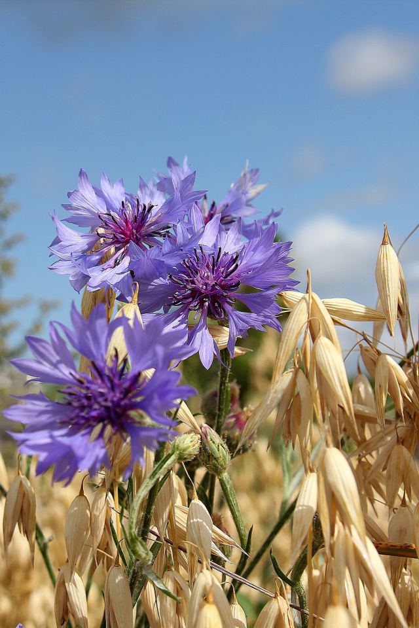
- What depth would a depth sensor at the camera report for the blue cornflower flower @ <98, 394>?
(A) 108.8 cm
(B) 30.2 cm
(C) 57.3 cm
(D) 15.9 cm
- D
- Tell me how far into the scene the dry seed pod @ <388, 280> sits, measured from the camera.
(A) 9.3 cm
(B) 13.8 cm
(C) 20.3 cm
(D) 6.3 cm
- C
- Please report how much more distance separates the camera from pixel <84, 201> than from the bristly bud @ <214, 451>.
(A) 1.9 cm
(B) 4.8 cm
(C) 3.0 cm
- C
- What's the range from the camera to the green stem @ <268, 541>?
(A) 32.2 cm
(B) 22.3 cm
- B
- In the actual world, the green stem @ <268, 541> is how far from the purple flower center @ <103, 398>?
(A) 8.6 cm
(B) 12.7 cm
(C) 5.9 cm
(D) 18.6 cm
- A
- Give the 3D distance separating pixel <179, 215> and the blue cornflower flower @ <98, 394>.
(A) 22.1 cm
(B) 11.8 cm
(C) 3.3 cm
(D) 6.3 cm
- D
